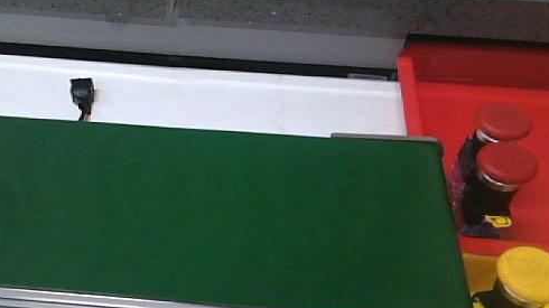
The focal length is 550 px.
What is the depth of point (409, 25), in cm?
49.2
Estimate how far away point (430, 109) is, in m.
0.515
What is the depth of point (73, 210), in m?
0.355
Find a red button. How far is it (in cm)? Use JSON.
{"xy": [502, 121], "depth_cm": 38.8}
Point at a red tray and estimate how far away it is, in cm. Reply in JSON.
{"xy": [448, 80], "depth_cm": 53.3}
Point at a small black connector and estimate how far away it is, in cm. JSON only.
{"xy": [82, 87], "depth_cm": 52.3}
